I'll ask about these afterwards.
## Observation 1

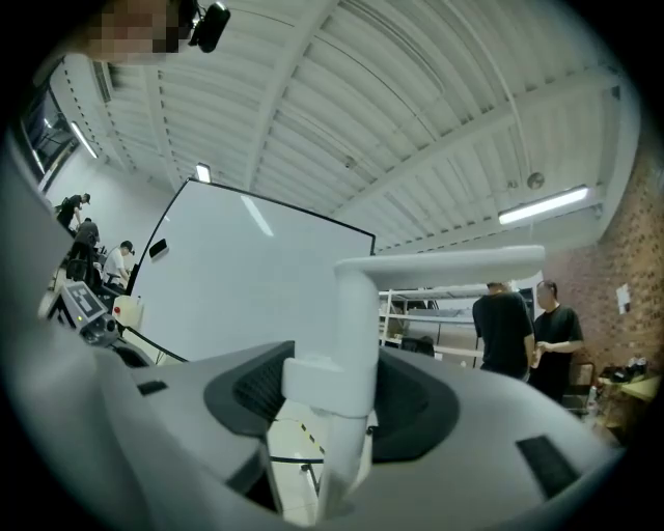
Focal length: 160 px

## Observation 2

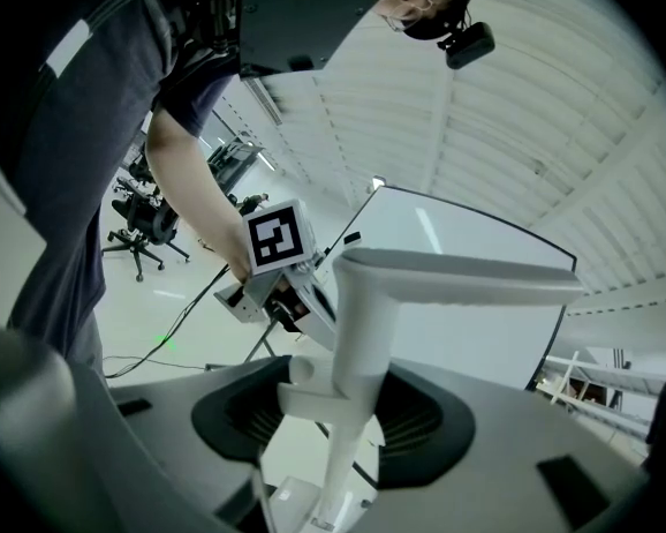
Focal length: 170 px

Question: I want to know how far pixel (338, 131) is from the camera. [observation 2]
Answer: ~245 cm.

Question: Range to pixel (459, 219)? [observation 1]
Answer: ~201 cm.

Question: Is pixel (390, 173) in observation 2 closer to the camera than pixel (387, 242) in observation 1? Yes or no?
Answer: Yes.

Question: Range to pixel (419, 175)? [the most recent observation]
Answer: ~224 cm.

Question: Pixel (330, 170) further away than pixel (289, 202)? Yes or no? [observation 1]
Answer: No.

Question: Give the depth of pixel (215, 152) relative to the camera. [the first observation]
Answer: ~175 cm.

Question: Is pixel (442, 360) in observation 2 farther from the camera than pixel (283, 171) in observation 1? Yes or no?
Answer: No.

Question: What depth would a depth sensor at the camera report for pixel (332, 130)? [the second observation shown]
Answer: ~248 cm.

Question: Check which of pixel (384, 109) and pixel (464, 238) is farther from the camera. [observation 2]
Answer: Pixel (384, 109).

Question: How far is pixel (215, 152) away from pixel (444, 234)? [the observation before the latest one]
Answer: ~401 cm.

